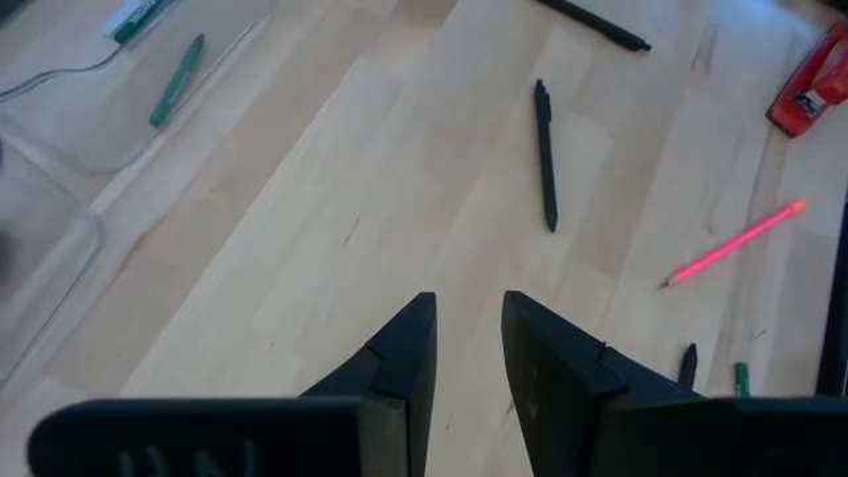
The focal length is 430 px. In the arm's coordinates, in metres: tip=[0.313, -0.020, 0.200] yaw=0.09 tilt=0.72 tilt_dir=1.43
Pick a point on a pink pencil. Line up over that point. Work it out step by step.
Pink pencil: pixel (793, 210)
Going straight down, the gripper lands at: (385, 370)
Offset right in the picture ≈ 0.373 m
Offset up in the picture ≈ 0.145 m
Picture right, in the arm's axes = (cos(yaw), sin(yaw)) = (cos(0.09), sin(0.09)) = (0.996, 0.090)
Picture up, in the arm's axes = (-sin(yaw), cos(yaw)) = (-0.090, 0.996)
Move = offset right * picture right + offset up * picture up = 0.373 * (0.996, 0.090) + 0.145 * (-0.090, 0.996) = (0.358, 0.178) m
Goal = tip + move = (0.313, -0.020) + (0.358, 0.178) = (0.671, 0.158) m
Length of the move = sqrt(0.358^2 + 0.178^2) = 0.400 m
Lined up before the move (within 0.02 m)? 0.400 >= 0.02, so no
